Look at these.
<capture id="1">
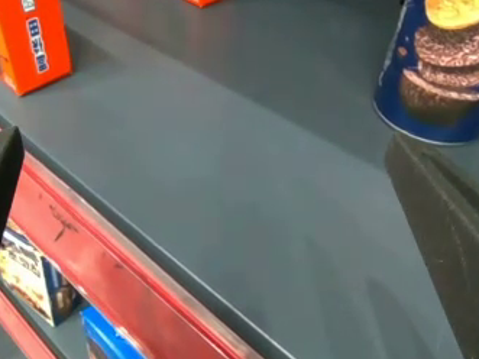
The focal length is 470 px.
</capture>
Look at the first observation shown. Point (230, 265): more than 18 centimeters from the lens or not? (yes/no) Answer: yes
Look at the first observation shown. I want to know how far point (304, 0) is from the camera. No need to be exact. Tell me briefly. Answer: About 42 centimeters from the camera.
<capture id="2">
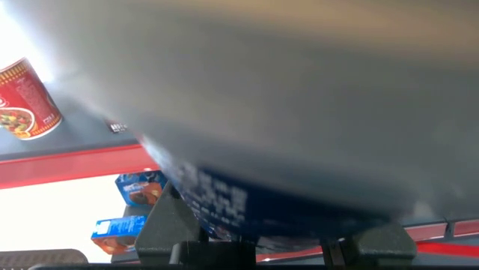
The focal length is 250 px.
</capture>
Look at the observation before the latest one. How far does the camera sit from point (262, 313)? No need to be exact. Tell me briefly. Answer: Depth: 22 centimeters.
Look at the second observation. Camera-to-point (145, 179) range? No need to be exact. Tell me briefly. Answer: Looks like 60 centimeters.
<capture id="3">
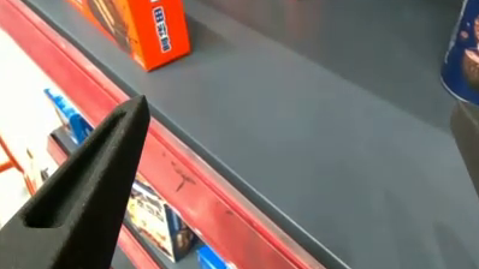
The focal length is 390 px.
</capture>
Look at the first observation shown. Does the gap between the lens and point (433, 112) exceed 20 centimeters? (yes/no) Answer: yes
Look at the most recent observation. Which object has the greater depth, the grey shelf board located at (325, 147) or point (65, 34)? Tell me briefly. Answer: Point (65, 34) is further.
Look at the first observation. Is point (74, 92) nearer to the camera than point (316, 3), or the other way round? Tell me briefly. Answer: Point (74, 92) is closer.
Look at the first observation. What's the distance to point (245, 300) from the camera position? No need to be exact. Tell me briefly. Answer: Close to 23 centimeters.
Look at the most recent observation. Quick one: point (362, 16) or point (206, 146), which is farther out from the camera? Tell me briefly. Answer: That would be point (362, 16).
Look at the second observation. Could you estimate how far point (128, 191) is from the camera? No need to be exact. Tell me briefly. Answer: That's 62 centimeters.
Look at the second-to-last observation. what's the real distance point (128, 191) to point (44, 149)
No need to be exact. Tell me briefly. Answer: ~32 centimeters
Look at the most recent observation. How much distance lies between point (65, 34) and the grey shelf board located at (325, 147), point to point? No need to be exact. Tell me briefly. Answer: That's roughly 28 centimeters.
